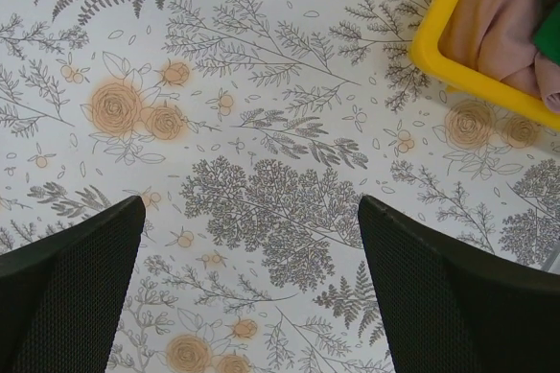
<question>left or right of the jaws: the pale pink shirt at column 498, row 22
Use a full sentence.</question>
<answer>Relative to the gripper, the pale pink shirt at column 498, row 22 is on the right.</answer>
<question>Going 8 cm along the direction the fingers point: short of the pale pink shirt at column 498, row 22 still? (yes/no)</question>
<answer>yes</answer>
